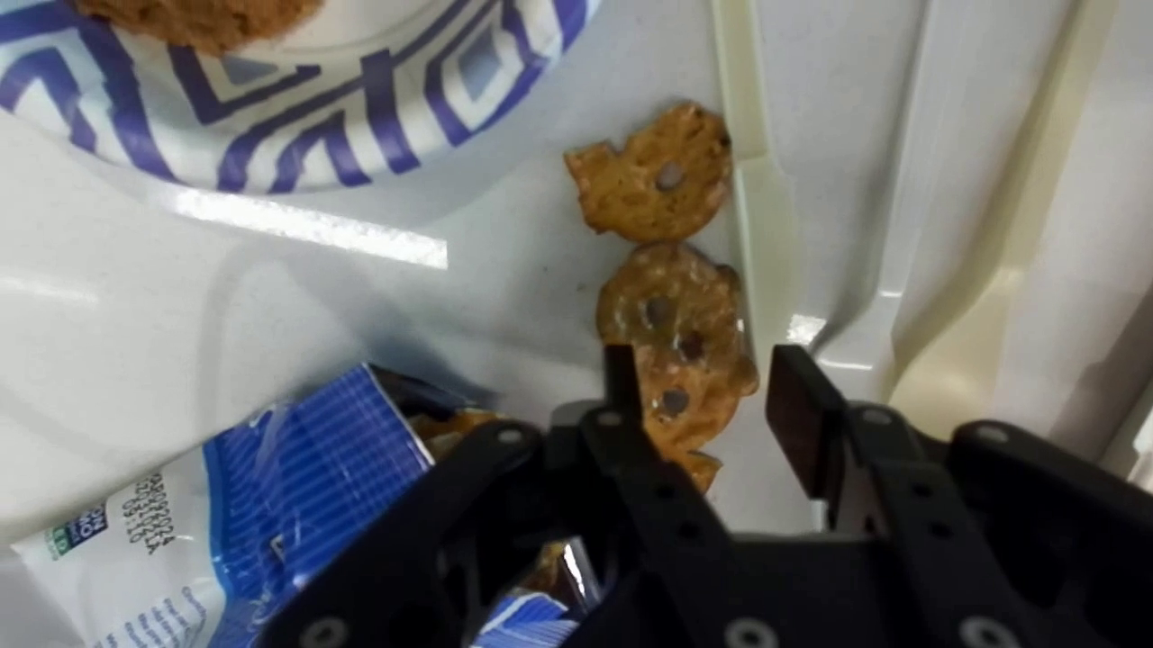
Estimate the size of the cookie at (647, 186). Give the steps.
Actual size ≈ 4.0 cm
Endpoints: (584, 214), (729, 151)
Apparent size = √((729 − 584)² + (214 − 151)²) = 158 px
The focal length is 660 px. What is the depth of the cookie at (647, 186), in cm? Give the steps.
Depth = focal length × actual size / apparent size = 660 × 4.0 / 158 = 16.7 cm
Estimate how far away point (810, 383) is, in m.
0.147
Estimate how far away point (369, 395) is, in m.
0.140
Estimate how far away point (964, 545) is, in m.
0.086
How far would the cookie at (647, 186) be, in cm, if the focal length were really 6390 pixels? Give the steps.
Depth = focal length × actual size / apparent size = 6390 × 4.0 / 158 = 161.8 cm
